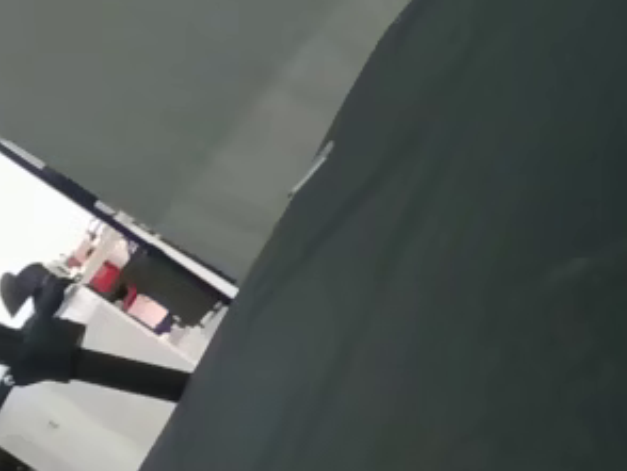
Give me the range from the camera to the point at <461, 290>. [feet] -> Maybe 1.1 feet.
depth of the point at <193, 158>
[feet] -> Estimated at 7.3 feet.
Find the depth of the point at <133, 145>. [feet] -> 7.3 feet or so.
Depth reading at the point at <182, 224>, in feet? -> It's about 7.8 feet away.
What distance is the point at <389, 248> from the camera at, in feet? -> Roughly 1.5 feet from the viewpoint.
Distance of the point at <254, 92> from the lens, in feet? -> The camera is 6.8 feet from the point at <254, 92>.
